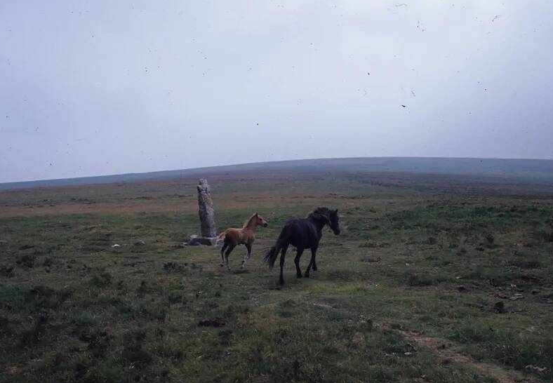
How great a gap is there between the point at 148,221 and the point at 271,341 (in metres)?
20.1

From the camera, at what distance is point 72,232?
22.2 meters

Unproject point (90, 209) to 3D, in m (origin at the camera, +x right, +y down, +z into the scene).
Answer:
(-13.91, 1.33, 35.42)

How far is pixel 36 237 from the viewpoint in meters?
21.1

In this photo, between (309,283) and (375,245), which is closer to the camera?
(309,283)

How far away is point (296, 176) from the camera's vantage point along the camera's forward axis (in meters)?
74.3

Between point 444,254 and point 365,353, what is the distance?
8946 millimetres

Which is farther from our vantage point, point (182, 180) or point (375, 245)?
point (182, 180)

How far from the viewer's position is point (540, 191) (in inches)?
1880

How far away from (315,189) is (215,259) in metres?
34.6

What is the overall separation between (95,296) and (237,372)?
558 cm

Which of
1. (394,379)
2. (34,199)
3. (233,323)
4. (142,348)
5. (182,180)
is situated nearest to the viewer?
(394,379)

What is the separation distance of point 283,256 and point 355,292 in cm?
224

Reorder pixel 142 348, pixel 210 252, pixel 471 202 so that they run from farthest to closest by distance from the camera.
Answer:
pixel 471 202, pixel 210 252, pixel 142 348

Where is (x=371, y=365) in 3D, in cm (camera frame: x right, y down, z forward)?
(135, 246, 659)

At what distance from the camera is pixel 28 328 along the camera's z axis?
8395 mm

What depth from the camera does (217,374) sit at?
6.38 meters

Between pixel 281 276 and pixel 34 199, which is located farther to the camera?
pixel 34 199

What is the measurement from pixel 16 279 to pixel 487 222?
18.1 m

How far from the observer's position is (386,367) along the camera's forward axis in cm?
647

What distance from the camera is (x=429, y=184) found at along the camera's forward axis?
5592 centimetres

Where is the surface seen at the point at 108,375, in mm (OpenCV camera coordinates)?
(-2228, 2447, 6313)

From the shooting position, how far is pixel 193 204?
118ft
